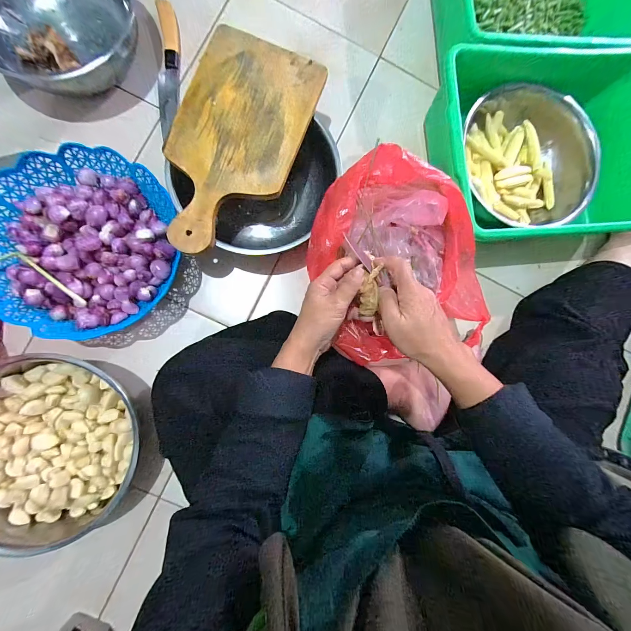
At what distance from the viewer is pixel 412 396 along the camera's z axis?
0.45m

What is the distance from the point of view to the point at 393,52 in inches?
21.40

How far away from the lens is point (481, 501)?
344 millimetres

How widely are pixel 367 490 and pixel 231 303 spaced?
35.4 cm

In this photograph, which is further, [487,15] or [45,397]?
[487,15]

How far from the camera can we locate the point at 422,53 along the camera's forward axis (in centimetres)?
54.2

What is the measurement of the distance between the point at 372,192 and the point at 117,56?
0.50 meters

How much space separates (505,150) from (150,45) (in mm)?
684

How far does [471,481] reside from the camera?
1.225 ft

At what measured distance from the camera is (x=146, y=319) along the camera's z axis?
47.5 cm

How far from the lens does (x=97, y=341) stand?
459mm

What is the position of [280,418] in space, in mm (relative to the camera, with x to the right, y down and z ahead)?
(-45, 132, 358)

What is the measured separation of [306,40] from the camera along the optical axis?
528 mm

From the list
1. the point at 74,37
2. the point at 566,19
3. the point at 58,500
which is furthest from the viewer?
the point at 566,19

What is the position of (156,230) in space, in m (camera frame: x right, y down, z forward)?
(-0.250, -0.133, 0.440)

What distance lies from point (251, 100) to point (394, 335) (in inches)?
16.02

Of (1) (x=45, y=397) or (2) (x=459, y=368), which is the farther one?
(1) (x=45, y=397)

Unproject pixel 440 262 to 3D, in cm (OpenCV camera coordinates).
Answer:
(17.8, -7.5, 39.7)

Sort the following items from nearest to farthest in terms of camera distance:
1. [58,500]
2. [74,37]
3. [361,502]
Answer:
[361,502]
[58,500]
[74,37]

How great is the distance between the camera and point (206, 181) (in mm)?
403

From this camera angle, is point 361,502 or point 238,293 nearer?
point 361,502

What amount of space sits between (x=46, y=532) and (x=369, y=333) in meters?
0.56

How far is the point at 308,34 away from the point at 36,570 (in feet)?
3.34
